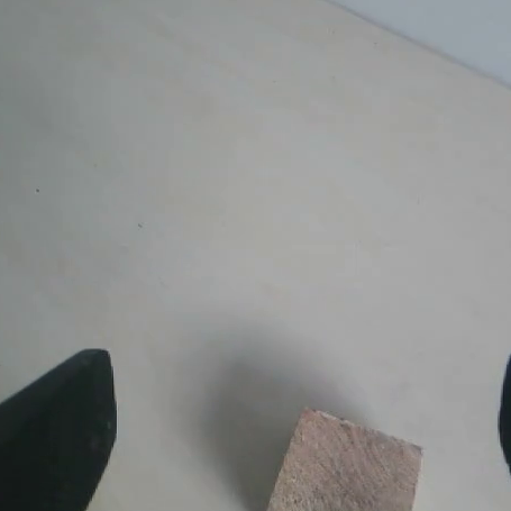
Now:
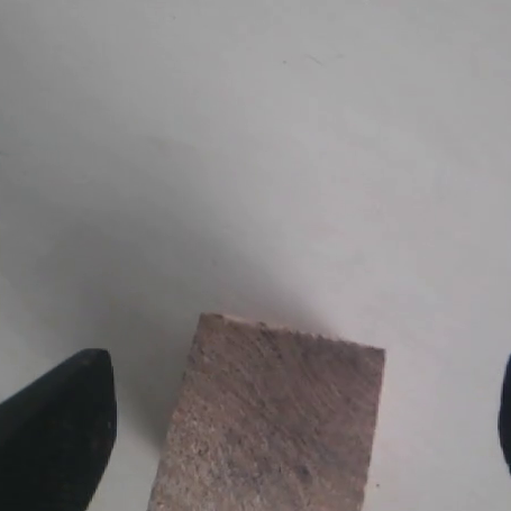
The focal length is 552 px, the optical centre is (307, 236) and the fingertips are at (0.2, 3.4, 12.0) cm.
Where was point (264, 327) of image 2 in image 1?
[343, 421]
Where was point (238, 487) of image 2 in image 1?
out of view
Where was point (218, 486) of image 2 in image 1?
out of view
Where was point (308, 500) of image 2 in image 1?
out of view
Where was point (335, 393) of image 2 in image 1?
[387, 473]
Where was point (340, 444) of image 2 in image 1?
[389, 509]
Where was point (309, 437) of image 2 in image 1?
[368, 501]
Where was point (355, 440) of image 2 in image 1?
[400, 508]
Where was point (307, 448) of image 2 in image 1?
[366, 509]
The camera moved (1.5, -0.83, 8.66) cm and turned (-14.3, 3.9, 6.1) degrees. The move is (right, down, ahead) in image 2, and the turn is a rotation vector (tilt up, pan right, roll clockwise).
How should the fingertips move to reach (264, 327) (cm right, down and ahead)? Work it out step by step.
Match in image 1: (343, 421)
Lens distortion: small
With the camera's turn undone = (343, 421) rotated by (14.3, -3.9, -6.1) degrees = (316, 274)
Parallax in y = 274 - 327 = -53 px
Pixels from centre = 274 - 236 = 38 px
Depth = (focal length * move down - pixels from centre * move ahead) / parallax = (552 * (-0.83) - 38 * 8.66) / (-53) = (-458.16 - 329.08) / (-53) = -787.24 / (-53) = 14.9 cm
Right of the camera = (x - centre x) * depth / focal length = (264 - 307) * 14.9 / 552 = -1.2 cm
Down from the camera = (y - centre y) * depth / focal length = (327 - 236) * 14.9 / 552 = 2.5 cm
Offset = (right, down, depth) - fingertips = (-1.2, 2.5, 14.9) - (0.2, 3.4, 12.0) = (-1.4, -0.9, 2.9) cm
Between the fingers? no
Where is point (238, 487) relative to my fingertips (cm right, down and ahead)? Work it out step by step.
Match in image 1: out of view, so can't triangulate
Depth by eye ~ 13.5 cm
Right of the camera = (x - centre x) * depth / focal length = (238 - 307) * 13.5 / 552 = -1.7 cm
Down from the camera = (y - centre y) * depth / focal length = (487 - 236) * 13.5 / 552 = 6.1 cm
Offset = (right, down, depth) - fingertips = (-1.7, 6.1, 13.5) - (0.2, 3.4, 12.0) = (-1.9, 2.7, 1.5) cm
Between the fingers? no
